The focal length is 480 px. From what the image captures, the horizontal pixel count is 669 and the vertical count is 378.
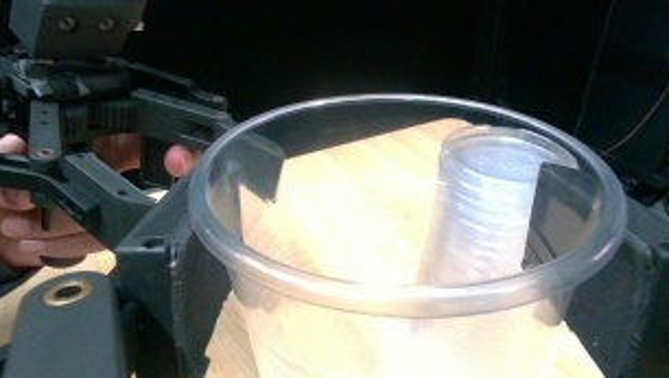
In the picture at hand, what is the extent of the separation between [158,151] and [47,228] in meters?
0.06

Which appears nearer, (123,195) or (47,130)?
(123,195)

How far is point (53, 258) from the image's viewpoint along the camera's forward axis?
0.24 meters

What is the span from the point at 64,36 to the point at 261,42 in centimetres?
89.5

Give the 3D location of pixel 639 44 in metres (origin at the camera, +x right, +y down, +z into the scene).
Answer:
(0.794, -0.376, 1.211)

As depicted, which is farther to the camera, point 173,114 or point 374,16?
point 374,16

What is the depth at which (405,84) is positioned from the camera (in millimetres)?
1337

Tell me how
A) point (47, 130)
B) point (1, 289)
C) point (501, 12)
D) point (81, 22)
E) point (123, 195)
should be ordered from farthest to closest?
point (501, 12)
point (1, 289)
point (81, 22)
point (47, 130)
point (123, 195)

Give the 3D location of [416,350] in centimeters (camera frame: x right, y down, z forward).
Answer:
(1.0, 2.0, 6.0)

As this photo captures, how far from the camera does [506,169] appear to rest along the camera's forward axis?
0.293 ft

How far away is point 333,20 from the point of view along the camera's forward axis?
1125 millimetres

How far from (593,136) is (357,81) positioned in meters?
0.72

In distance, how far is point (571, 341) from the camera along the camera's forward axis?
1.066 ft

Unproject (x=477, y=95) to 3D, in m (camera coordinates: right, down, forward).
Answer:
(0.452, -0.297, 1.483)

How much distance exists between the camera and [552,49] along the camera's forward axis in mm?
1352

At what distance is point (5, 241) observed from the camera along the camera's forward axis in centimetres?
24.9

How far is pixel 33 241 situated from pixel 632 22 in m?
1.41

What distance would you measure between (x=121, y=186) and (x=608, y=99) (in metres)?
1.45

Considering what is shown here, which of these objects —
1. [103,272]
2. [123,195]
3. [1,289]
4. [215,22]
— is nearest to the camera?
[123,195]

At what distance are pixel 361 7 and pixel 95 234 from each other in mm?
1101

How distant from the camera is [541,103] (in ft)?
4.72

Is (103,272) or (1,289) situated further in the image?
(103,272)

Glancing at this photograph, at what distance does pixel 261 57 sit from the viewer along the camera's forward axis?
1072 millimetres
